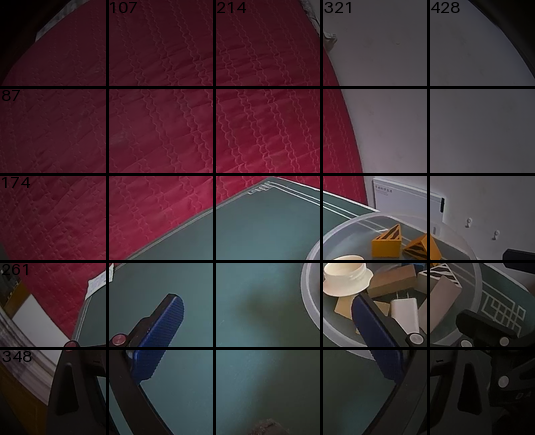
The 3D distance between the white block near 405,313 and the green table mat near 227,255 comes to 31.6 centimetres.
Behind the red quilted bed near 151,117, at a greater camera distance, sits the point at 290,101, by 17.3 centimetres.
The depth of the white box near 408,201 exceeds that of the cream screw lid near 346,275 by 57.3 centimetres.
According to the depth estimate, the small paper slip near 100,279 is 49.9 centimetres from the camera.
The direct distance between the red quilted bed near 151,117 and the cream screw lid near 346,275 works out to 68.6 centimetres.
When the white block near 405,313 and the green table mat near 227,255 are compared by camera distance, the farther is the green table mat.
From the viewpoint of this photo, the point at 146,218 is 59.8 centimetres away.
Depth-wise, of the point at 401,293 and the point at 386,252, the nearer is the point at 401,293.
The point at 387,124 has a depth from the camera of 67.4 centimetres.
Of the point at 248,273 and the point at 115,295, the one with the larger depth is the point at 115,295.
